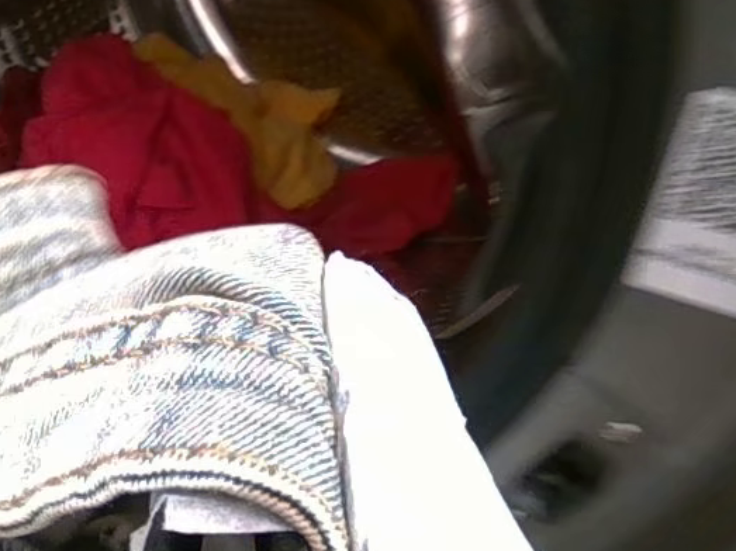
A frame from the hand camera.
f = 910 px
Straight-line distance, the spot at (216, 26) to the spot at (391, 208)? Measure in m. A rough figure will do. 0.23
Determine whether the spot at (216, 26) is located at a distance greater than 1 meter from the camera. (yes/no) No.
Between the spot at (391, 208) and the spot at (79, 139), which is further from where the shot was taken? spot at (391, 208)
